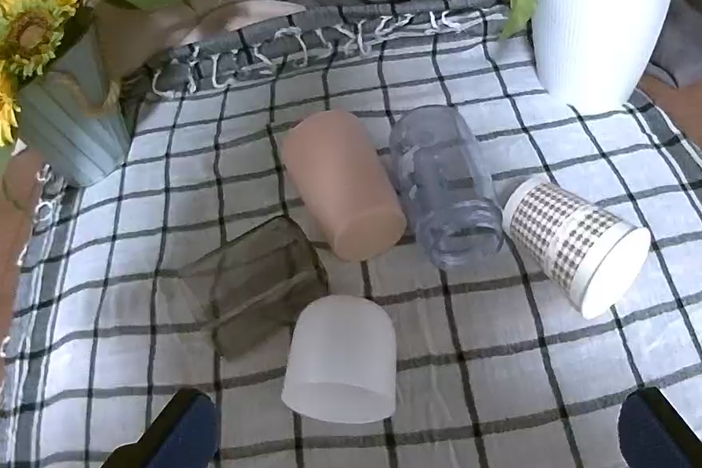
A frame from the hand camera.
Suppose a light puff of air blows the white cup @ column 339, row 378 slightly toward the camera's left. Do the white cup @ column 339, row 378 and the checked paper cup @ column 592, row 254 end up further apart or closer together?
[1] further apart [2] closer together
1
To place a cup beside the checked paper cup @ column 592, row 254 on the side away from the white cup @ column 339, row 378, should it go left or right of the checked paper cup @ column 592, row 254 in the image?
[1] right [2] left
1
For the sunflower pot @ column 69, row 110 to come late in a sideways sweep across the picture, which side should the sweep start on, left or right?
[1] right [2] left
1
